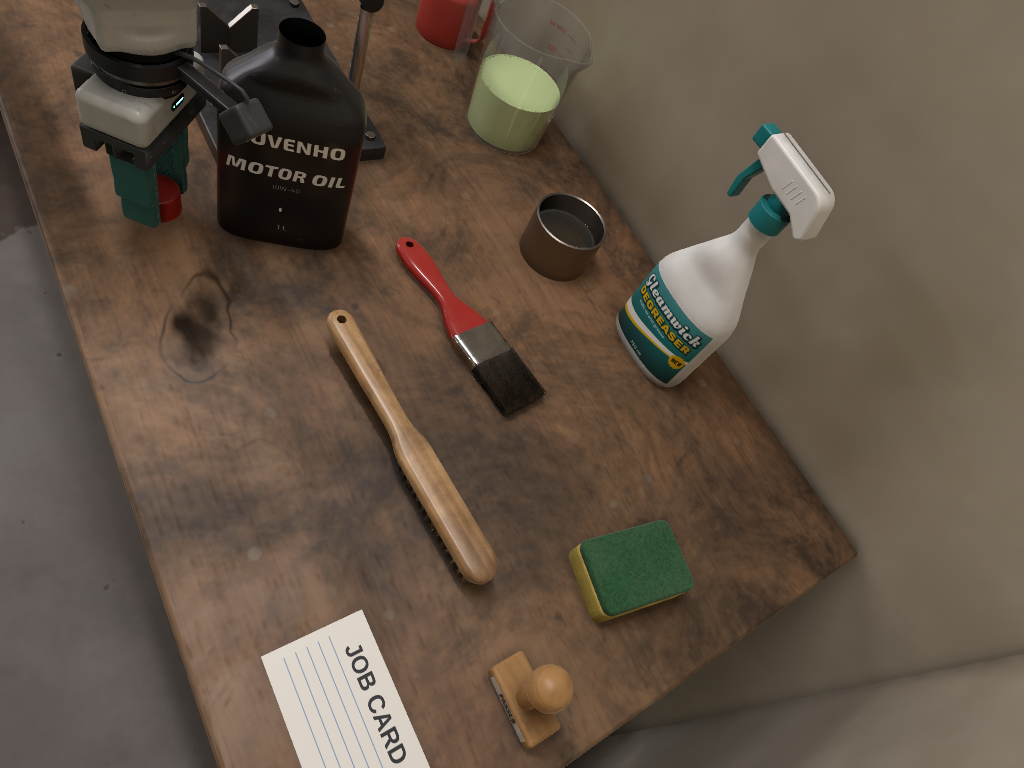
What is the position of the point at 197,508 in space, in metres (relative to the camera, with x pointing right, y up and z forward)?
(-0.237, -0.094, 0.510)

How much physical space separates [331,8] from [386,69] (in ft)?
0.400

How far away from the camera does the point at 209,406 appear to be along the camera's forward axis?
0.554 m

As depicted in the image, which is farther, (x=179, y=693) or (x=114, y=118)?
(x=179, y=693)

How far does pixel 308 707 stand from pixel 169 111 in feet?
1.462

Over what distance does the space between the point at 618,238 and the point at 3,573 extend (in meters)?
1.196

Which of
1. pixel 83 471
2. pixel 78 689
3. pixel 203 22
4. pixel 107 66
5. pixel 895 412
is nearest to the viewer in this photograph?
pixel 107 66

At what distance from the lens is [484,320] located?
26.97 inches

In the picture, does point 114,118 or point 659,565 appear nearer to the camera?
point 114,118

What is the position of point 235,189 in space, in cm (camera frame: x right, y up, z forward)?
(-24.4, 17.1, 59.5)

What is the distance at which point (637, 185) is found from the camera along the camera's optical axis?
0.843 metres

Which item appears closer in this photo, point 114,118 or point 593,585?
point 114,118

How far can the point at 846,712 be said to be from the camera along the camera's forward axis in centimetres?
71.4

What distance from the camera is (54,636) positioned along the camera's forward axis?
45.85 inches

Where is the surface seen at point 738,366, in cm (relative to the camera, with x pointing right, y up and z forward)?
(26.5, 2.0, 78.9)

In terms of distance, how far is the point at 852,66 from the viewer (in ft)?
1.965

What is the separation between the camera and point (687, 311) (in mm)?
662

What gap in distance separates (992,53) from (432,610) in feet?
1.992

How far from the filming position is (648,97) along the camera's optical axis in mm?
793

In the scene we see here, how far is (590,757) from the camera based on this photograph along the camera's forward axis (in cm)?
118.0

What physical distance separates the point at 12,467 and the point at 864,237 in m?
1.456

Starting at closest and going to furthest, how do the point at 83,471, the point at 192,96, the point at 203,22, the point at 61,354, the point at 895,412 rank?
the point at 192,96 → the point at 895,412 → the point at 203,22 → the point at 83,471 → the point at 61,354

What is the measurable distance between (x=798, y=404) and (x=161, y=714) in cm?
114.6
